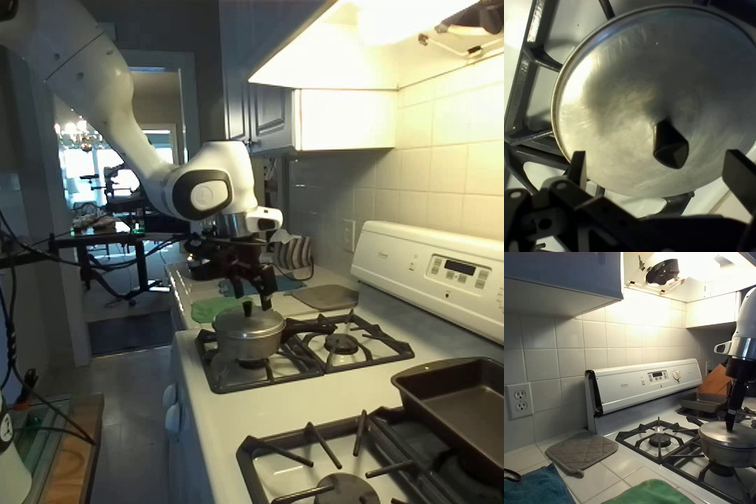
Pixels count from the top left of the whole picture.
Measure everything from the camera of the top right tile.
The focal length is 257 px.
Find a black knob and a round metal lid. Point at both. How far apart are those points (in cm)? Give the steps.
Black knob: at (671, 143), depth: about 15.5 cm
Round metal lid: at (628, 87), depth: about 17.1 cm
Gap in the image plane: about 4.4 cm
Depth gap = 17.1 - 15.5 = 1.6 cm
Straight-line distance = sqrt(gap in the image plane^2 + depth gap^2) = sqrt(4.4^2 + 1.6^2) = 4.7 cm
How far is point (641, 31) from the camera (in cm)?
15.4
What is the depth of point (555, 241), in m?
0.43
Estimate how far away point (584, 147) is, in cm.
19.6
